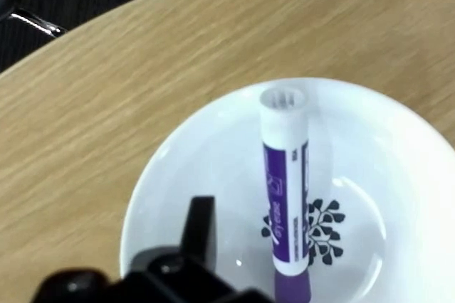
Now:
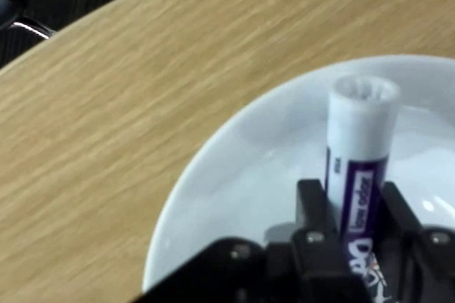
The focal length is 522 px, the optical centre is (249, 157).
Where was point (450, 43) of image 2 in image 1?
[354, 61]
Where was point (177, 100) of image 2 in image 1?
[139, 103]
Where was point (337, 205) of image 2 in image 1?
moved
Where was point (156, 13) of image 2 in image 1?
[122, 33]
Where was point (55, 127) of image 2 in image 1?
[42, 124]
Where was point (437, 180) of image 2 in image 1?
[337, 171]
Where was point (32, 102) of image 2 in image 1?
[23, 103]
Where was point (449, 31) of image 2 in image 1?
[353, 52]
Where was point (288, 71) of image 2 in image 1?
[226, 82]
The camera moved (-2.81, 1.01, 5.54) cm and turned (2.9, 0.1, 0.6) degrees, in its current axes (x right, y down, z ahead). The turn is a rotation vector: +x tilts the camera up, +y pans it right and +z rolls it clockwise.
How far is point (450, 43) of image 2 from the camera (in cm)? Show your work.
Same point in image 1: (354, 61)
Lens distortion: small
Corrected for the turn = (354, 61) rotated by (-2.9, -0.1, -0.6) degrees = (351, 87)
Shift in x = 351 − 450 = -99 px
Pixels from centre = 351 − 249 = 102 px
Depth = (focal length × move right − pixels from centre × move ahead) ÷ shift = (522 × (-2.81) − 102 × 5.54) ÷ (-99) = (-1466.82 − 565.08) ÷ (-99) = -2031.9 ÷ (-99) = 20.5 cm
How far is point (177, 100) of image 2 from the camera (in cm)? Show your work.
Same point in image 1: (139, 103)
Lens distortion: small
Corrected for the turn = (139, 103) rotated by (-2.9, -0.1, -0.6) degrees = (138, 131)
Shift in x = 138 − 177 = -39 px
Pixels from centre = 138 − 249 = -111 px
Depth = (focal length × move right − pixels from centre × move ahead) ÷ shift = (522 × (-2.81) − (-111) × 5.54) ÷ (-39) = (-1466.82 − (-614.94)) ÷ (-39) = -851.88 ÷ (-39) = 21.8 cm
